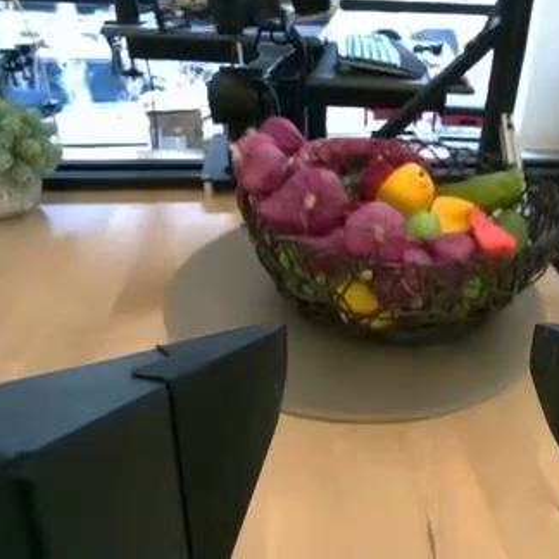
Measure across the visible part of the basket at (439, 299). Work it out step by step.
Physical size: about 25.0 cm
Edges: (265, 268), (551, 260)
Size in pixels = sqrt((551 - 265)^2 + (268 - 260)^2) = 286 px
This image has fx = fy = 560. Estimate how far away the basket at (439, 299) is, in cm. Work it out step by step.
Distance = focal length * physical size / size in pixels = 560 * 25.0 / 286 = 49.0 cm
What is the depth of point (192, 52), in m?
1.141
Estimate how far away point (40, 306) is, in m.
0.524
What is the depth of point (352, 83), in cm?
117.4
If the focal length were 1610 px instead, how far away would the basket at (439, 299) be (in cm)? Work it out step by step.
Distance = focal length * physical size / size in pixels = 1610 * 25.0 / 286 = 140.7 cm
